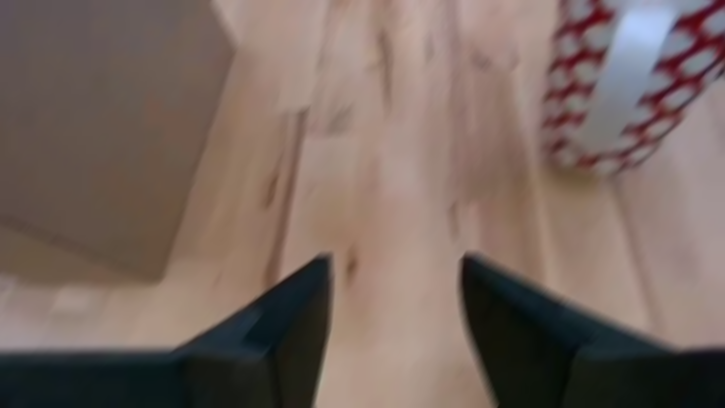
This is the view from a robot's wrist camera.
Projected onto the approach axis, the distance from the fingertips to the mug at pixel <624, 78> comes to 9.1 cm.
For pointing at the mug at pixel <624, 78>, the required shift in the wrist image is up.
